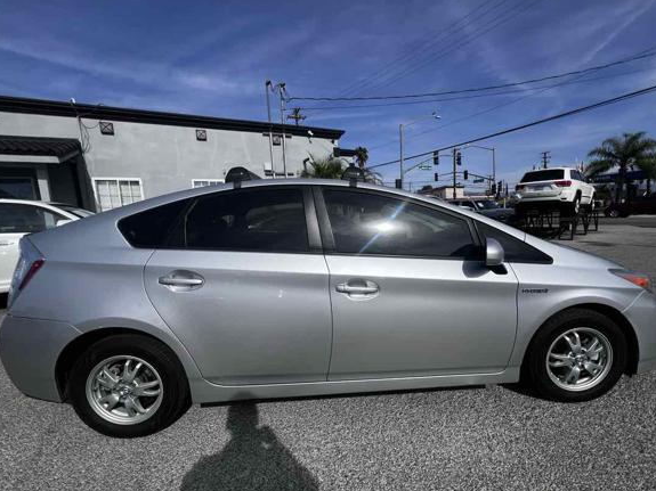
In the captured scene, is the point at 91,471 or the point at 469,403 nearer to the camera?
the point at 91,471

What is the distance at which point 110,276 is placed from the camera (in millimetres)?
2098

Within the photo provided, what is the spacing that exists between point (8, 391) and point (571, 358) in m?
4.16

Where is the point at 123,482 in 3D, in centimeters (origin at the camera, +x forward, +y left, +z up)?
(185, 105, -123)

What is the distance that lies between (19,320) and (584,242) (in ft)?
45.3

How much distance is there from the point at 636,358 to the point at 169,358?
10.0 feet

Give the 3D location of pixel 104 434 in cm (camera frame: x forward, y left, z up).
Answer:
(221, 137, -117)

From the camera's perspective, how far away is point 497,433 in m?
2.09

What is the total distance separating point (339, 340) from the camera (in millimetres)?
2102

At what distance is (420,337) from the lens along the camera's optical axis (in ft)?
7.02

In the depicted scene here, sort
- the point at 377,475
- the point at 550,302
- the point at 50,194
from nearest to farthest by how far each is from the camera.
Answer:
the point at 377,475 → the point at 550,302 → the point at 50,194

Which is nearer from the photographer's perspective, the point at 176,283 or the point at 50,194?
the point at 176,283

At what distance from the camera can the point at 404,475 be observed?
1.83 metres

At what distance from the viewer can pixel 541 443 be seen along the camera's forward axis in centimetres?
199

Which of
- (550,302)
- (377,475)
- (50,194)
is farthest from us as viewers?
(50,194)

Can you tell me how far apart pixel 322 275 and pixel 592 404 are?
2054mm

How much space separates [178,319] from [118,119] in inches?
598

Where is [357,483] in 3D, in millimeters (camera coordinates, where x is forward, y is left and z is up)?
(1784, -154, -1219)

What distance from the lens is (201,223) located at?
224 centimetres

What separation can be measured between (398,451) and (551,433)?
945 mm

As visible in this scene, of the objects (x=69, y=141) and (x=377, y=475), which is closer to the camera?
(x=377, y=475)

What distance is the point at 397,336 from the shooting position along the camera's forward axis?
2.13m

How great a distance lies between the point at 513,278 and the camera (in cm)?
218
